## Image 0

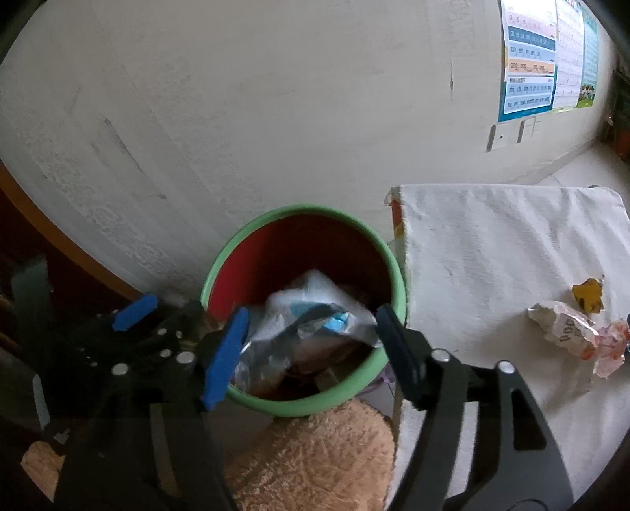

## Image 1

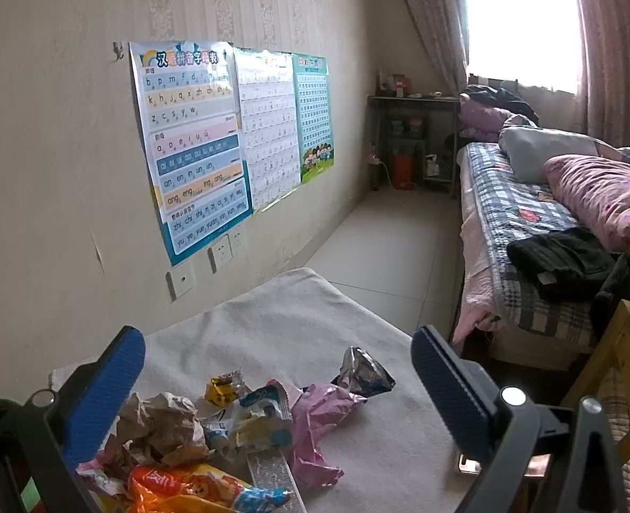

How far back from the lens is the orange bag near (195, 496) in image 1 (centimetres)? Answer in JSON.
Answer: {"value_cm": 19.9}
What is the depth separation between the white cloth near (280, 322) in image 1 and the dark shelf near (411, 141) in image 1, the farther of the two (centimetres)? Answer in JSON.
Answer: {"value_cm": 179.7}
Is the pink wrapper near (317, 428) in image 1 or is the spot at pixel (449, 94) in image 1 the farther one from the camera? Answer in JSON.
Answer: {"value": "spot at pixel (449, 94) in image 1"}
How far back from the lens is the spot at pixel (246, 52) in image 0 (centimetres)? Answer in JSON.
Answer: {"value_cm": 23.8}
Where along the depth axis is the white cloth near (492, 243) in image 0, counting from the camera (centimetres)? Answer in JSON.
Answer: {"value_cm": 23.5}
